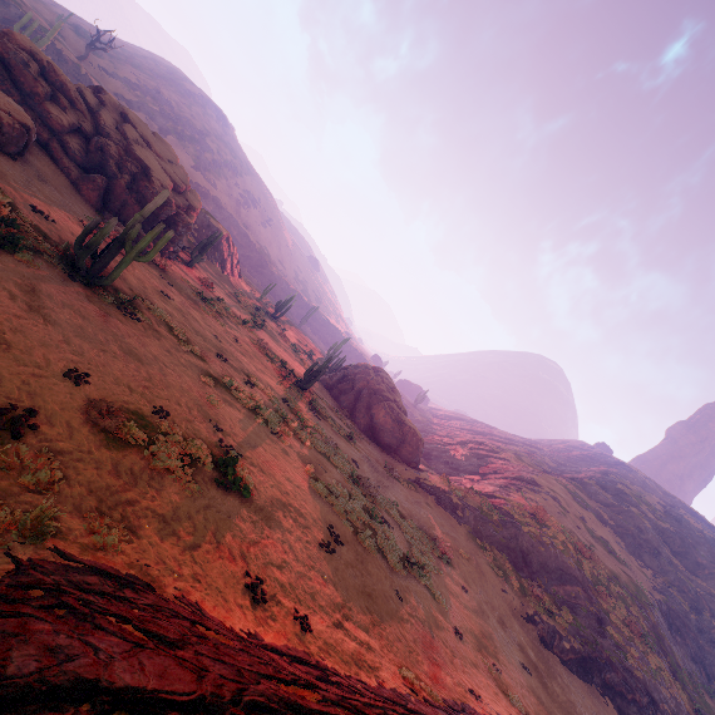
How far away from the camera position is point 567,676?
73.5ft

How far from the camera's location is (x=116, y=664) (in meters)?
3.10

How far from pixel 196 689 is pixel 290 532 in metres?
7.74

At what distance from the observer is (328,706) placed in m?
3.63

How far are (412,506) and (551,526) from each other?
16.5 m

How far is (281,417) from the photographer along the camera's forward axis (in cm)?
1847

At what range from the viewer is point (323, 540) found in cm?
1171

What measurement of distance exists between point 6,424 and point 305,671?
19.8 ft

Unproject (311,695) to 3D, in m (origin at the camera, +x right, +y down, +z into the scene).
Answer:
(-0.45, 3.29, 3.84)

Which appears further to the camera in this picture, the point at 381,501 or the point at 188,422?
the point at 381,501

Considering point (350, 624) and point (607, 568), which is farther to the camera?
point (607, 568)

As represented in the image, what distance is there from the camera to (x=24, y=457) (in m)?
5.96

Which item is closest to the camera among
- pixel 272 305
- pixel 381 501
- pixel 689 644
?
pixel 381 501

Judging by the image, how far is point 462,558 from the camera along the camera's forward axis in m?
23.5

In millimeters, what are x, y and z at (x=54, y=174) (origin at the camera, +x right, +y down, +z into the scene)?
(-14031, -8426, 18697)

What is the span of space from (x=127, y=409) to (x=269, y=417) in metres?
7.67

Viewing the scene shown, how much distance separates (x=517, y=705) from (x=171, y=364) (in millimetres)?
16138

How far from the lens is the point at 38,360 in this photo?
8.01 m

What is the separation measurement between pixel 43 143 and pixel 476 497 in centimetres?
3604

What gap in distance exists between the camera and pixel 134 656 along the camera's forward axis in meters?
3.32

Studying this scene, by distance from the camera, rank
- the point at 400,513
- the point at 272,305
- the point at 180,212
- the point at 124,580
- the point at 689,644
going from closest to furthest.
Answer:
the point at 124,580 < the point at 400,513 < the point at 180,212 < the point at 689,644 < the point at 272,305

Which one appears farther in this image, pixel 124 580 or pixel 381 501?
pixel 381 501

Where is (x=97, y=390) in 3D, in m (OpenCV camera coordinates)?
(-5.74, 0.74, 8.81)
